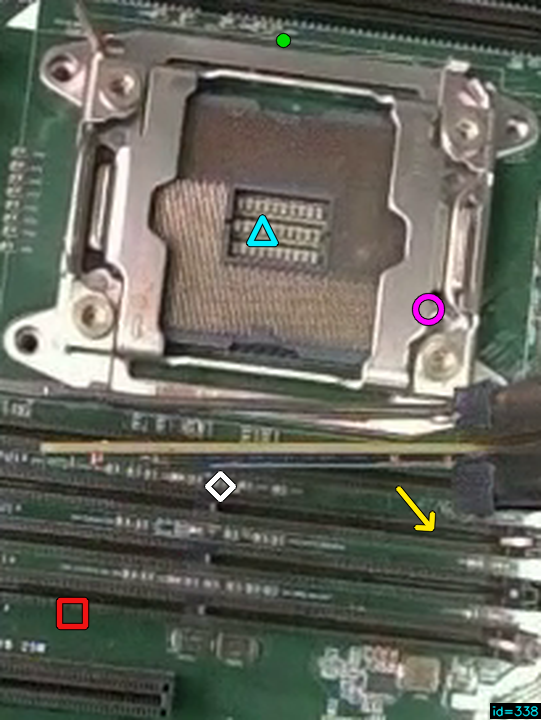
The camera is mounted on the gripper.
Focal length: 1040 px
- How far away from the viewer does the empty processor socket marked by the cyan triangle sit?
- The empty processor socket marked by the cyan triangle sits about 0.216 m away.
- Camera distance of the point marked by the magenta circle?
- That's 0.216 m.
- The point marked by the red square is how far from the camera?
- Close to 0.201 m.
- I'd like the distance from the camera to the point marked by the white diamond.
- I'd estimate 0.207 m.
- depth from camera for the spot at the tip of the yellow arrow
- Close to 0.210 m.
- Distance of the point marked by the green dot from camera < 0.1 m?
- No.
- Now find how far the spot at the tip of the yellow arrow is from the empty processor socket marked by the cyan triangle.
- Looks like 0.069 m.
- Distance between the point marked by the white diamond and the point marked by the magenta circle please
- roughly 0.055 m
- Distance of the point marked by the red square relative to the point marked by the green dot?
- Around 0.125 m.
